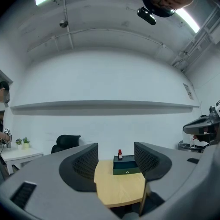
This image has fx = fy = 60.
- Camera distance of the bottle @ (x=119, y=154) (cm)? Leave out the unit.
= 57.9
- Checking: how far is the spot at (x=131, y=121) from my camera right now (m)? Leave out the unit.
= 0.879
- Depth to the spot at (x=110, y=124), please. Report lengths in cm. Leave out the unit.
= 85.3
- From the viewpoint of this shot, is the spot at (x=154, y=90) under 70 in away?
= Yep.
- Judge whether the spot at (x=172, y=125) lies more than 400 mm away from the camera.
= Yep.
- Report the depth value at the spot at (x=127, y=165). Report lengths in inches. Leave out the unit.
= 19.2
